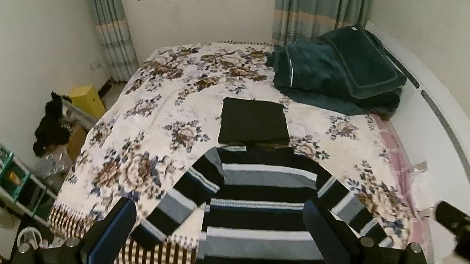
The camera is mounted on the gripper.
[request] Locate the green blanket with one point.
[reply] (338, 75)
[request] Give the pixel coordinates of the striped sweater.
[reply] (258, 214)
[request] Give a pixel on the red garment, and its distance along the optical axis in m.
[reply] I'd need a view that shows the red garment, and this one doesn't.
